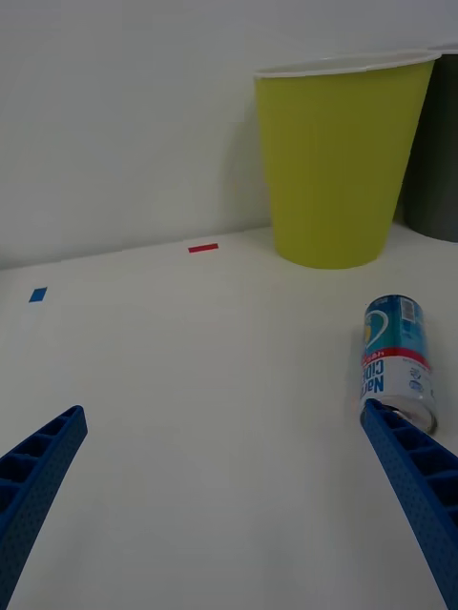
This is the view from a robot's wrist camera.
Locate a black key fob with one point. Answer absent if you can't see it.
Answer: absent
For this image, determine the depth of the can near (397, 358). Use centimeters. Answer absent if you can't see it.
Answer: approx. 28.5 cm
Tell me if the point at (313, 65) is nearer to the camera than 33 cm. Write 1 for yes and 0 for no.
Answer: 0
